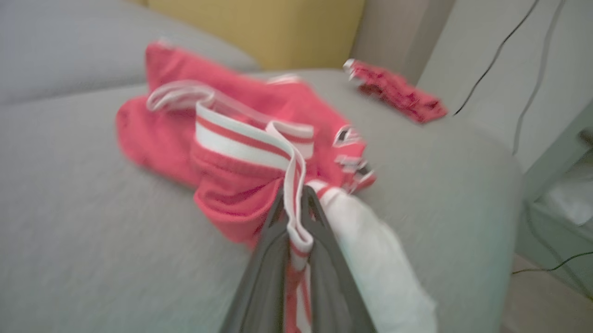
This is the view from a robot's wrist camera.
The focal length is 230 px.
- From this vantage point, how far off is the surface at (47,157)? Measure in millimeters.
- The depth is 152 millimeters.
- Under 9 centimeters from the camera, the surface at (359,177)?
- No
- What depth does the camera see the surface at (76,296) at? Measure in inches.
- Approximately 3.9 inches.
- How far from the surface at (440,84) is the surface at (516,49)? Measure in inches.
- approx 9.7 inches
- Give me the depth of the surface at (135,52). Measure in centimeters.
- The depth is 43.8 centimeters.
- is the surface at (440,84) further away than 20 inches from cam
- Yes
